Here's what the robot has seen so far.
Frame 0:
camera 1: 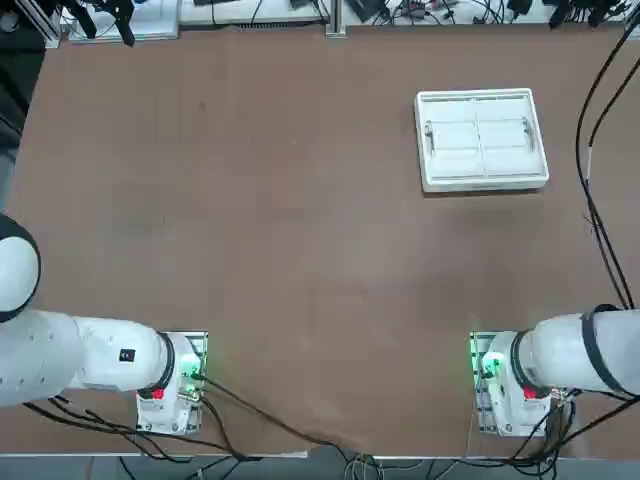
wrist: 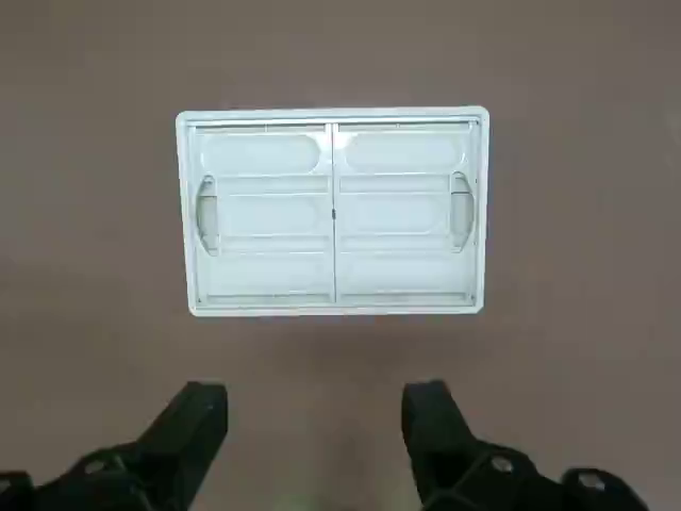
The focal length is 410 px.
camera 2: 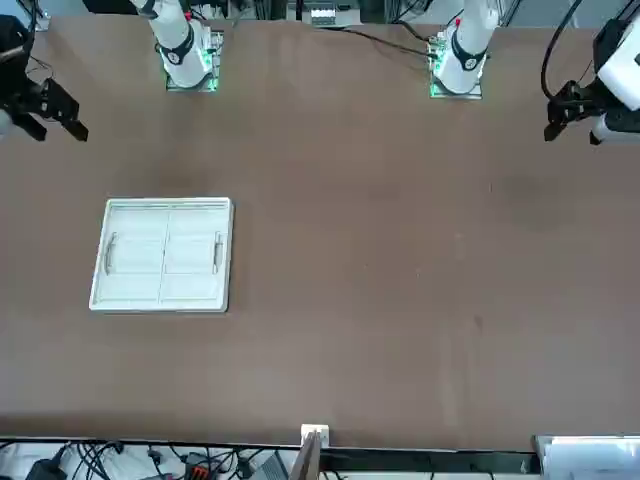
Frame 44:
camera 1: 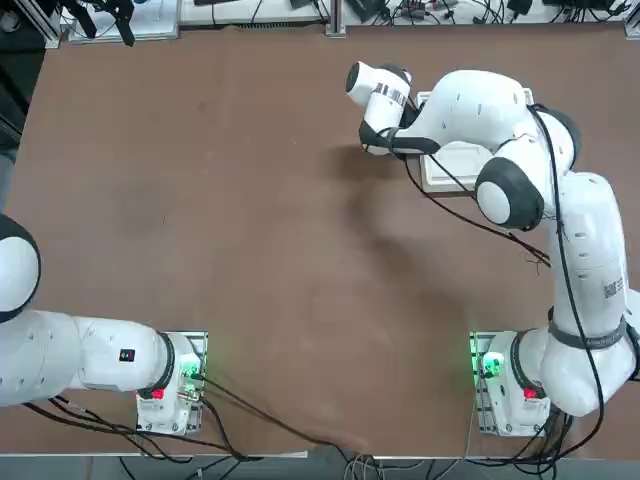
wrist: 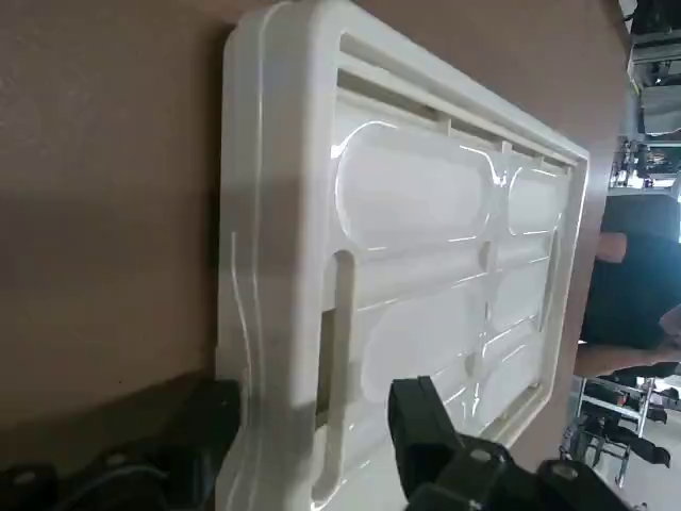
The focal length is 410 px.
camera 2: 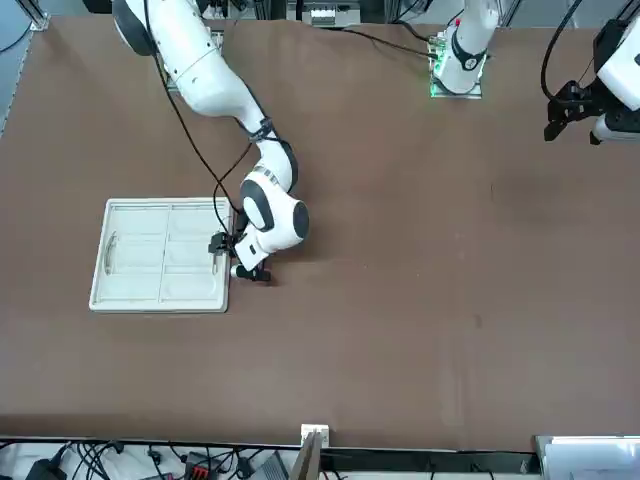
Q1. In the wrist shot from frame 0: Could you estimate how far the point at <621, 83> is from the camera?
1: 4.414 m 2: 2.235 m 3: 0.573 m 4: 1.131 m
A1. 3

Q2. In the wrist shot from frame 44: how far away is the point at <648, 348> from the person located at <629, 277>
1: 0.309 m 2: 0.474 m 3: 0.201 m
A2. 3

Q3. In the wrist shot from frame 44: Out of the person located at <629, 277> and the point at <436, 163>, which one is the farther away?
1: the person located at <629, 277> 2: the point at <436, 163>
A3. 1

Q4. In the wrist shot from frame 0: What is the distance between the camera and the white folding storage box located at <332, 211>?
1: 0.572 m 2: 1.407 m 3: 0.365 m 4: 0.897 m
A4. 1

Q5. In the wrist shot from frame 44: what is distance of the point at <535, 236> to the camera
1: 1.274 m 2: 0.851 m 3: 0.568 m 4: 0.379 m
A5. 4

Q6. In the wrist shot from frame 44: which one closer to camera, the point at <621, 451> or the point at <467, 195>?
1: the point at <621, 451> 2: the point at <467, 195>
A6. 2

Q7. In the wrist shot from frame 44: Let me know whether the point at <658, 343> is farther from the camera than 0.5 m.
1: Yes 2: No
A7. 1

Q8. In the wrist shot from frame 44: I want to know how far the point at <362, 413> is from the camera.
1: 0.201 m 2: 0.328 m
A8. 1

